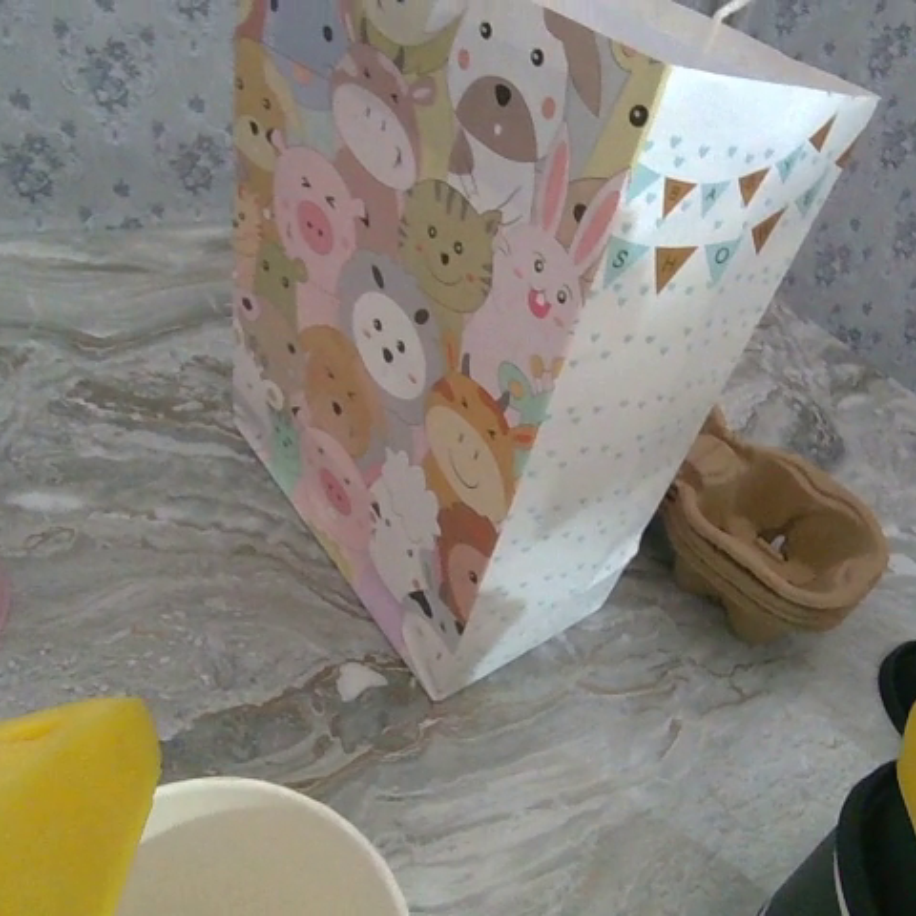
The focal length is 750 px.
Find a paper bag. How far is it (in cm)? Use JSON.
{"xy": [527, 214], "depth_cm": 21.6}
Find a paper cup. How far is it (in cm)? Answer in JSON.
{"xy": [247, 848], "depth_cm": 17.9}
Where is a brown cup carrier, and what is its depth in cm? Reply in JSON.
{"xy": [771, 539], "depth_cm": 44.3}
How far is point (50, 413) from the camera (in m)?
0.407
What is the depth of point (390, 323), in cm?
28.7
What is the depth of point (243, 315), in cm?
38.1
